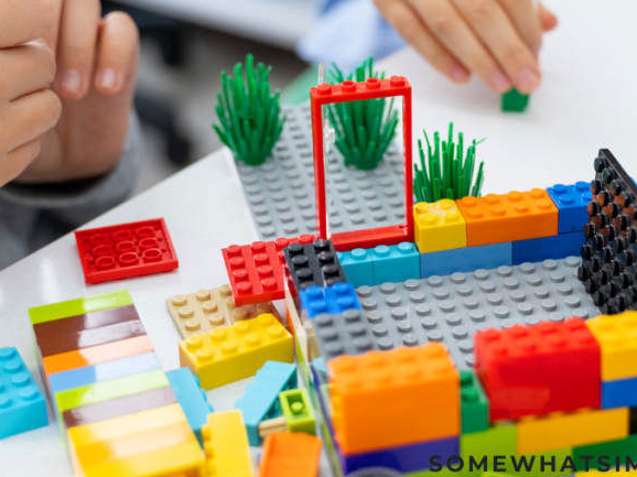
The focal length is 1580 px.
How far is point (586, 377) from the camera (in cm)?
42.0
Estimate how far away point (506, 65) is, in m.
0.620
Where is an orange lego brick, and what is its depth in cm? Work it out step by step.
Position in the image: (395, 398)
Opposite edges: (332, 408), (459, 386)
Apparent span = sqrt((459 - 332)^2 + (408 - 386)^2) = 129 px
Actual span ≈ 3.3 cm
Distance from the camera = focal length * actual span / apparent span = 1580 * 3.3 / 129 = 40.4 cm
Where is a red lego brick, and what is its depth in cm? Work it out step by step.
Position in the image: (539, 368)
Opposite edges: (477, 371), (600, 366)
Apparent span = sqrt((600 - 477)^2 + (371 - 366)^2) = 123 px
Actual span ≈ 3.3 cm
Distance from the camera = focal length * actual span / apparent span = 1580 * 3.3 / 123 = 42.4 cm
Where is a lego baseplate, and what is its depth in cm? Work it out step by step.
Position in the image: (298, 185)
Opposite edges: (241, 179), (403, 194)
Apparent span = sqrt((403 - 241)^2 + (194 - 179)^2) = 163 px
Actual span ≈ 5.8 cm
Distance from the camera = focal length * actual span / apparent span = 1580 * 5.8 / 163 = 56.2 cm
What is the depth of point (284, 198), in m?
0.558
